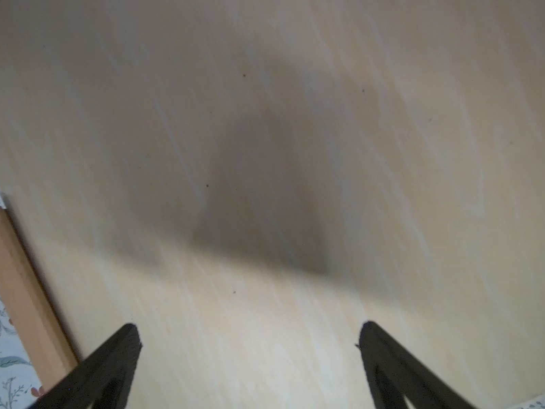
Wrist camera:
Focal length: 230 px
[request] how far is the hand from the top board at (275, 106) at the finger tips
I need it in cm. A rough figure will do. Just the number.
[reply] 10
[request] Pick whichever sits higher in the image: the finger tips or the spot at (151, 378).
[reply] the finger tips
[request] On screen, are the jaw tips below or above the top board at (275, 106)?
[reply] below
